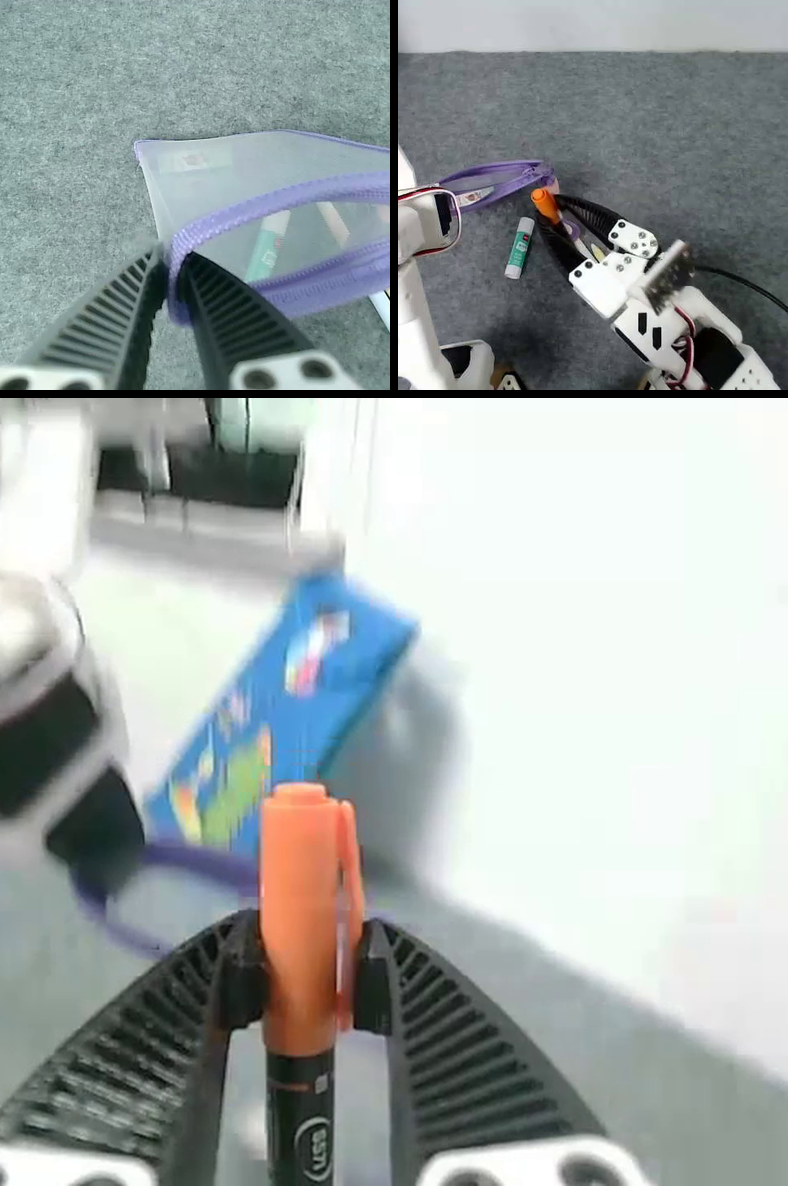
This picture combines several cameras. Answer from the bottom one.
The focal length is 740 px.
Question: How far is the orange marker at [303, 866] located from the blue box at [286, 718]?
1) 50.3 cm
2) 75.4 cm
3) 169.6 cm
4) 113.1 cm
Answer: 1

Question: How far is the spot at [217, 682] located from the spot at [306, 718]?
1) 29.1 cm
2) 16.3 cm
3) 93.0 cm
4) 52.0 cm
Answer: 1

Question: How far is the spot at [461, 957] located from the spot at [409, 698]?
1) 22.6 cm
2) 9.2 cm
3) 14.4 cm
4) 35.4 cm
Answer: 1

